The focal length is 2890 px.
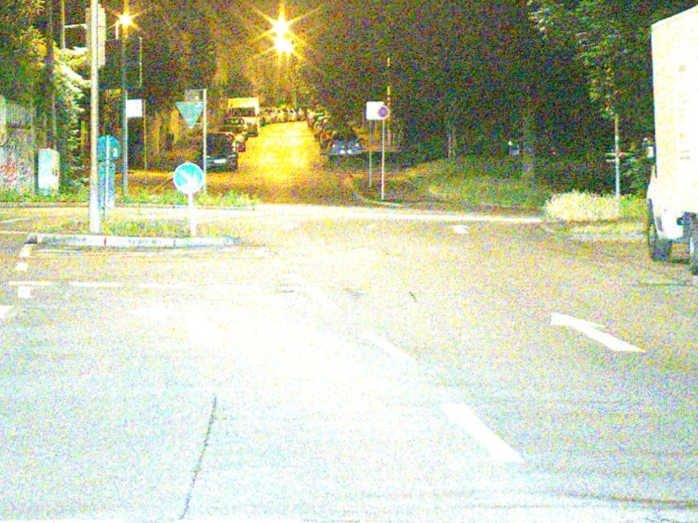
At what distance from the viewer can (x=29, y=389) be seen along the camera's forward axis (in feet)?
56.7

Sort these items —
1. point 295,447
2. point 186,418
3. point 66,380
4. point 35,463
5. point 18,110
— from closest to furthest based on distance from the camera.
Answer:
point 35,463, point 295,447, point 186,418, point 66,380, point 18,110

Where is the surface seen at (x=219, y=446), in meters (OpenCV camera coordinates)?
(-0.65, 0.93, 14.61)

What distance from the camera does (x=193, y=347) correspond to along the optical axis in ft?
68.7

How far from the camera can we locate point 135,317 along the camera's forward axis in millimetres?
23952

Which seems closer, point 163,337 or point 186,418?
point 186,418

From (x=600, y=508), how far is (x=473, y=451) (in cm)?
232

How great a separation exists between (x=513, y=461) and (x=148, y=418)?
2.71m

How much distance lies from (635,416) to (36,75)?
59277 millimetres

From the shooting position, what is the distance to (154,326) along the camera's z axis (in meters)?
23.0

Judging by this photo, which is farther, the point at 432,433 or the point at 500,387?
the point at 500,387

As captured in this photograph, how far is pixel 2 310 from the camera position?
24423mm

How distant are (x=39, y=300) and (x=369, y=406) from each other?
9477 millimetres

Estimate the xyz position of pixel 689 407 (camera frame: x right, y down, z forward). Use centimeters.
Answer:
(199, 85, 1695)

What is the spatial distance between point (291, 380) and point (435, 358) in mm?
2018

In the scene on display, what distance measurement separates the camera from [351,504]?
12.4 meters

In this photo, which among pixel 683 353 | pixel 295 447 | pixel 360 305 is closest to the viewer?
pixel 295 447

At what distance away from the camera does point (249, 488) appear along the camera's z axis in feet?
41.9

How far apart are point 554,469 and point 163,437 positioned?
7.67 feet

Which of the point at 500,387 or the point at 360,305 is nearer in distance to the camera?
the point at 500,387

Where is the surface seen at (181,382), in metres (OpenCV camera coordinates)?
(-1.05, 0.75, 18.07)

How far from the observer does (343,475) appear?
528 inches

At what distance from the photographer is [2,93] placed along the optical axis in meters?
72.8
